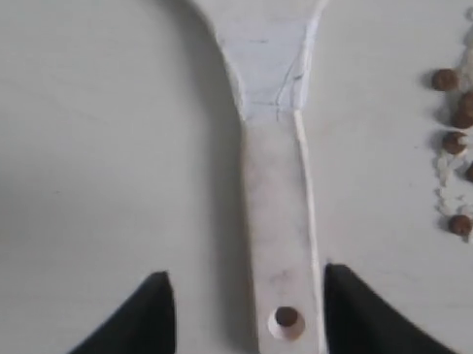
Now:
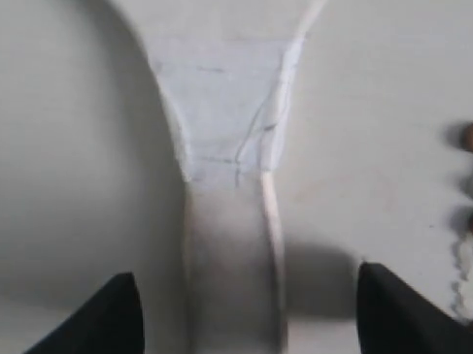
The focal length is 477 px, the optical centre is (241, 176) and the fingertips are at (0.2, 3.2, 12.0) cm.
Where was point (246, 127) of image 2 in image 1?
[282, 79]
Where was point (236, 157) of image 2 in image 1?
[276, 100]
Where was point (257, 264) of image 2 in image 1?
[292, 176]
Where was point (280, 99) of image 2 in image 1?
[304, 58]
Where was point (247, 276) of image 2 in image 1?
[285, 186]
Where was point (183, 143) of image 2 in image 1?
[240, 92]
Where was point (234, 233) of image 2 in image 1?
[276, 154]
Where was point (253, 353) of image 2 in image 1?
[292, 244]
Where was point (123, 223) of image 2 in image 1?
[195, 158]
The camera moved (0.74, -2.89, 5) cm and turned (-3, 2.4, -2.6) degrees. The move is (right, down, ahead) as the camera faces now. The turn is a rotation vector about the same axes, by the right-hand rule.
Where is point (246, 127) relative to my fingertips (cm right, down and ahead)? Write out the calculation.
In image 1: (282, 79)
Lens distortion: small
Without the rotation = (282, 79) rotated by (3, -2.4, 2.6) degrees = (267, 55)
Shift in y = 55 - 127 = -72 px
Pixels from centre = 55 - 176 = -121 px
Depth = (focal length * move down - pixels from centre * move ahead) / shift = (477 * (-2.89) - (-121) * 5) / (-72) = (-1378.53 - (-605)) / (-72) = -773.53 / (-72) = 10.7 cm
Right of the camera = (x - centre x) * depth / focal length = (246 - 241) * 10.7 / 477 = 0.1 cm
Down from the camera = (y - centre y) * depth / focal length = (127 - 176) * 10.7 / 477 = -1.1 cm
From the fingertips = (right, down, depth) - fingertips = (0.1, -1.1, 10.7) - (0.2, 3.2, 12.0) = (-0.1, -4.3, -1.3) cm
Between the fingers? no
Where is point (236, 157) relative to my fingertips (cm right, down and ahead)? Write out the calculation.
In image 1: (276, 100)
Lens distortion: small
Without the rotation = (276, 100) rotated by (3, -2.4, 2.6) degrees = (260, 76)
Shift in y = 76 - 157 = -81 px
Pixels from centre = 76 - 176 = -100 px
Depth = (focal length * move down - pixels from centre * move ahead) / shift = (477 * (-2.89) - (-100) * 5) / (-81) = (-1378.53 - (-500)) / (-81) = -878.53 / (-81) = 10.8 cm
Right of the camera = (x - centre x) * depth / focal length = (236 - 241) * 10.8 / 477 = -0.1 cm
Down from the camera = (y - centre y) * depth / focal length = (157 - 176) * 10.8 / 477 = -0.4 cm
From the fingertips = (right, down, depth) - fingertips = (-0.1, -0.4, 10.8) - (0.2, 3.2, 12.0) = (-0.3, -3.6, -1.2) cm
Between the fingers? no
